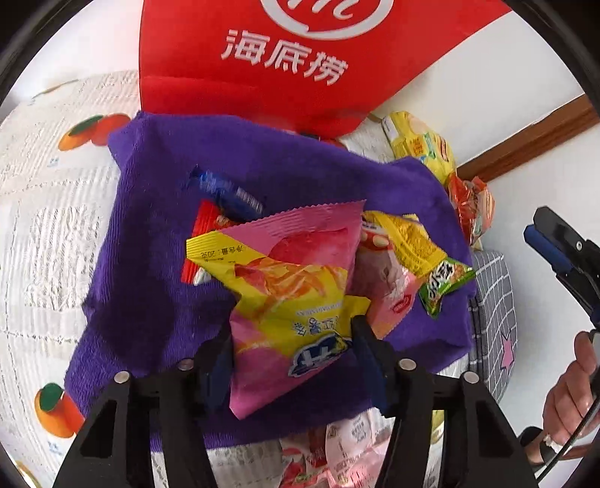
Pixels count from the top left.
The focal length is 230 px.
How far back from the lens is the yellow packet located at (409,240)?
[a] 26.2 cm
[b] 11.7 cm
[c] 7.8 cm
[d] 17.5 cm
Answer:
[d]
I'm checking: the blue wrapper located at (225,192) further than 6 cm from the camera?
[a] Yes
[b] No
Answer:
[a]
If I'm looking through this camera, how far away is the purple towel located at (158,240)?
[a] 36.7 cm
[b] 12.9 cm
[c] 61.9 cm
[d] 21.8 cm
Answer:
[b]
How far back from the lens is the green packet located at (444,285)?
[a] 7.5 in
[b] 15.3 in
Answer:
[a]
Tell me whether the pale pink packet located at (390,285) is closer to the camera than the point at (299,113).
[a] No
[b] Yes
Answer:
[b]
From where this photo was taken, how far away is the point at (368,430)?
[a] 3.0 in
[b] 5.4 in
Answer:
[b]
